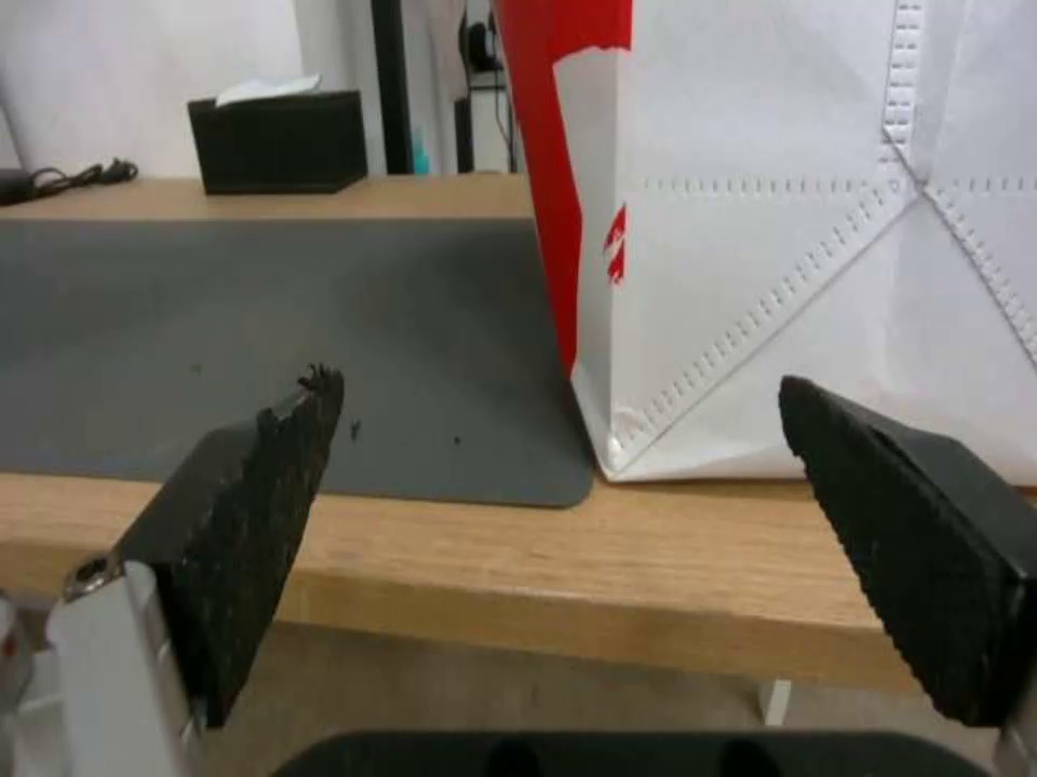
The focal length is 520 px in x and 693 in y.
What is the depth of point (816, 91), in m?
0.201
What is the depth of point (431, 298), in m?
0.432
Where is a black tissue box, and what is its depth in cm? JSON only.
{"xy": [297, 144], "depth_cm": 70.9}
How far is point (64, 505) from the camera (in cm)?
25.8
